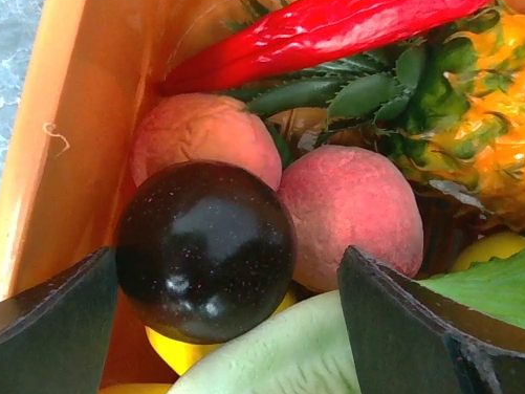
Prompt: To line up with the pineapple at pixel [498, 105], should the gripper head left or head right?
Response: Right.

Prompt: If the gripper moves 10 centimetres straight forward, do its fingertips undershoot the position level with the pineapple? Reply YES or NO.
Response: NO.

